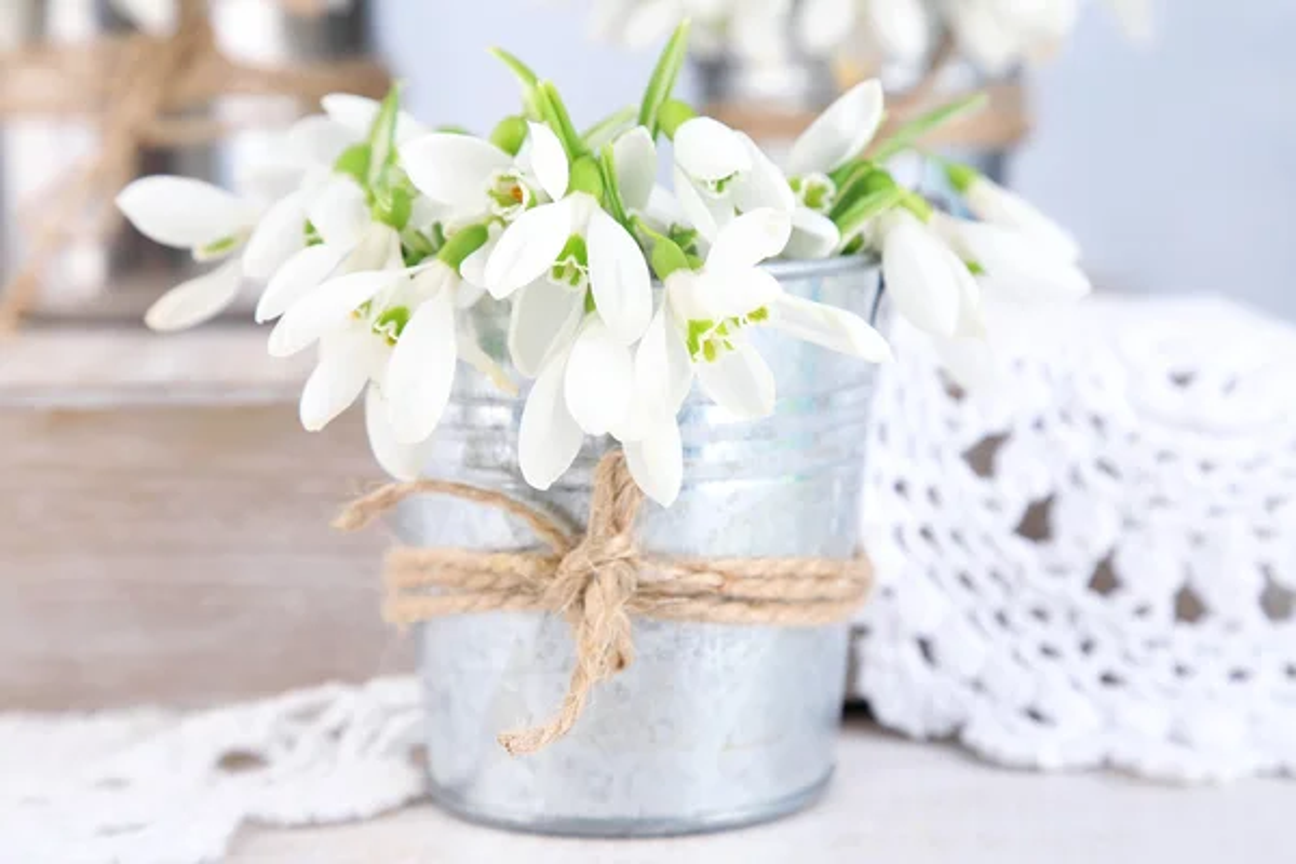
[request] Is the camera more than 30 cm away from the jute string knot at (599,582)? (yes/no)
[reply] Yes.
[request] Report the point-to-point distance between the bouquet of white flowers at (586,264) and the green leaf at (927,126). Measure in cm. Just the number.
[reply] 7.8
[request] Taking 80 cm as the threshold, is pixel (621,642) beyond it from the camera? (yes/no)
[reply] No.
